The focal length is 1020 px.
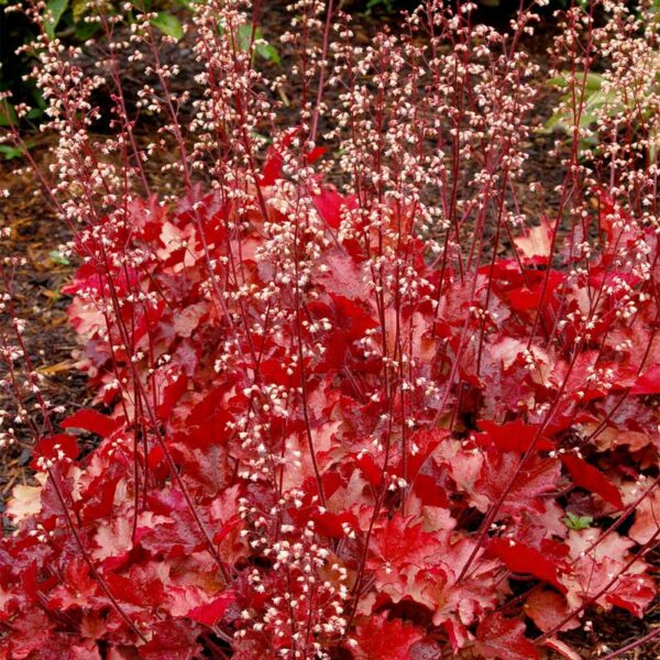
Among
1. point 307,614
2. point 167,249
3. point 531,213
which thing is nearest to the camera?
point 307,614

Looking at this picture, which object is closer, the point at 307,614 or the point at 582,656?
the point at 307,614

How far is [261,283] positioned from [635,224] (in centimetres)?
122

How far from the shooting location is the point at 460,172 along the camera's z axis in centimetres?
462

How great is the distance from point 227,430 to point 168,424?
0.37m

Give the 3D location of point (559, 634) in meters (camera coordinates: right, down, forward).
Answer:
(0.59, 0.78, 2.61)

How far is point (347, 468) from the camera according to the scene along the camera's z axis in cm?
260

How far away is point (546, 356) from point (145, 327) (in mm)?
1213

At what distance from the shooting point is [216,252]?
3.45m

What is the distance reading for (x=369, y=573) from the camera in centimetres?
236

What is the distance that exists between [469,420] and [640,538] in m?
0.58

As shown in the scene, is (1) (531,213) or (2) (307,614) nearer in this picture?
(2) (307,614)

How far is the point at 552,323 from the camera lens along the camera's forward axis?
3.19 meters

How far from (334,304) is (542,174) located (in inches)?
87.5

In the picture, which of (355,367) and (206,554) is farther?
(355,367)

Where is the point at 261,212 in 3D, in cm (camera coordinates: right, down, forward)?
(-23, -40, 348)

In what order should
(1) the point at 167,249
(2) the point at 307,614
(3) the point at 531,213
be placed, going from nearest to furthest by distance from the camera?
(2) the point at 307,614
(1) the point at 167,249
(3) the point at 531,213

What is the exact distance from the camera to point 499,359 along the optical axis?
286 cm

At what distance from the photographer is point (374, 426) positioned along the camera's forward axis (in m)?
2.67

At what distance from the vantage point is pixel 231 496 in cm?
240

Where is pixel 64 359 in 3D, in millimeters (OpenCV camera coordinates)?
(-965, 106, 3715)

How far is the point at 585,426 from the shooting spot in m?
3.00

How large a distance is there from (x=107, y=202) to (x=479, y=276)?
4.18 feet
